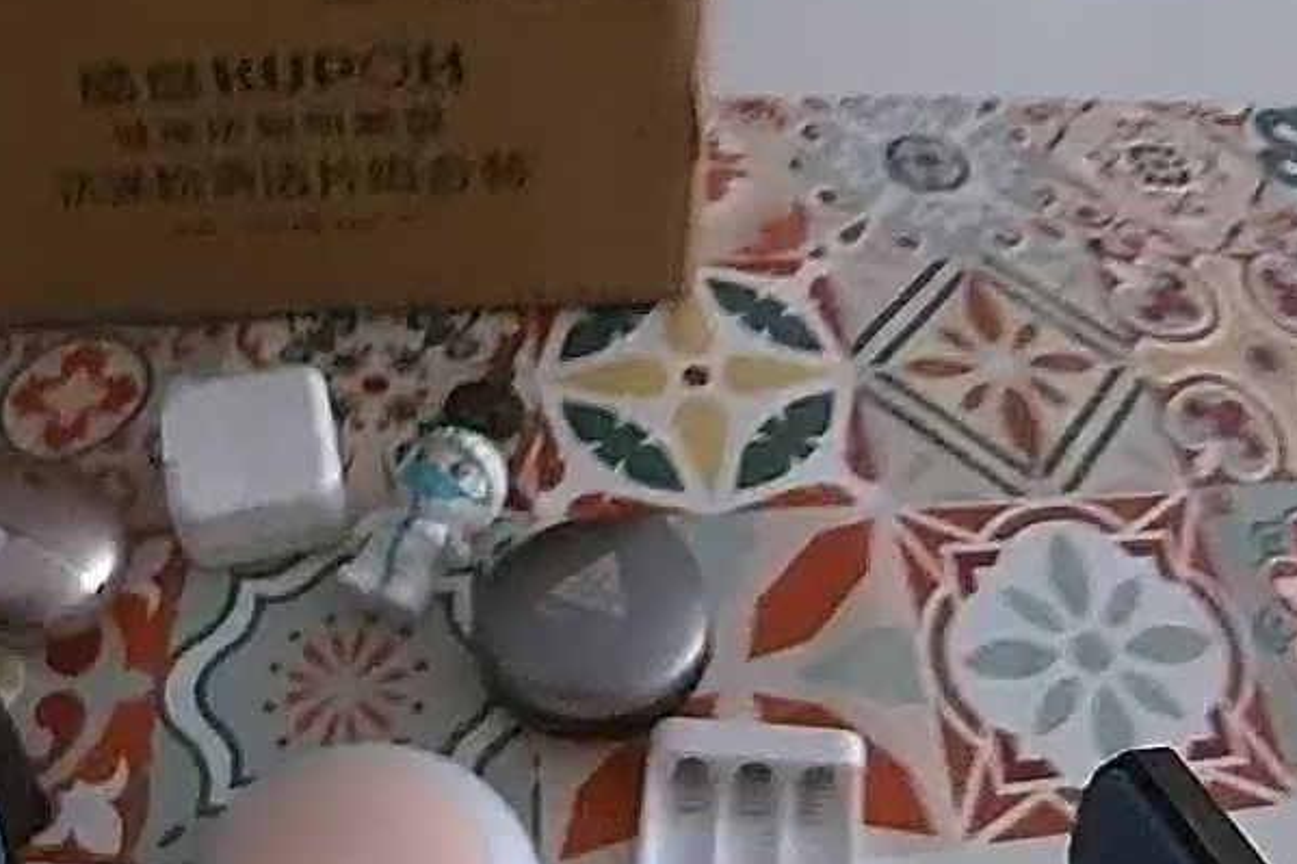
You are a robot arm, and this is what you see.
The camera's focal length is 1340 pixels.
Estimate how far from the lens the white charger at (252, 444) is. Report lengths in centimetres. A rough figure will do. Roughly 33 cm
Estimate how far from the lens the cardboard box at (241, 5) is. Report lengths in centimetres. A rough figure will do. Roughly 32 cm
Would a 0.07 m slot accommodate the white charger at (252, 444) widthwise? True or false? True
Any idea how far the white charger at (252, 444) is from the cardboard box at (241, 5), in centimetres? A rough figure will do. Roughly 11 cm
